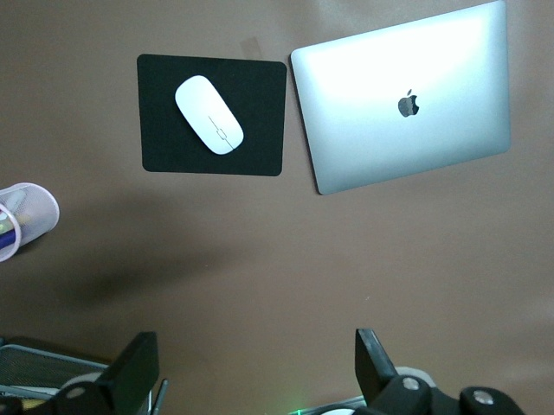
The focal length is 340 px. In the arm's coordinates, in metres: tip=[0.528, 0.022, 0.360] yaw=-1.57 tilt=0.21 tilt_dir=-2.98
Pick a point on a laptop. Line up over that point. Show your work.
Laptop: at (402, 99)
Going straight down, the gripper lands at: (264, 183)
Gap right in the picture ≈ 0.203 m
Gap up in the picture ≈ 0.117 m
Picture right, in the arm's axes = (cos(yaw), sin(yaw)) = (cos(-1.57), sin(-1.57)) = (0.001, -1.000)
Picture up, in the arm's axes = (-sin(yaw), cos(yaw)) = (1.000, 0.001)
Move = gap right * picture right + gap up * picture up = 0.203 * (0.001, -1.000) + 0.117 * (1.000, 0.001) = (0.117, -0.203) m
Target = tip + move = (0.528, 0.022) + (0.117, -0.203) = (0.645, -0.181) m
Distance to move = sqrt(0.117^2 + (-0.203)^2) = 0.234 m
Lined up to begin with (within 0.02 m)? 0.234 >= 0.02, so no
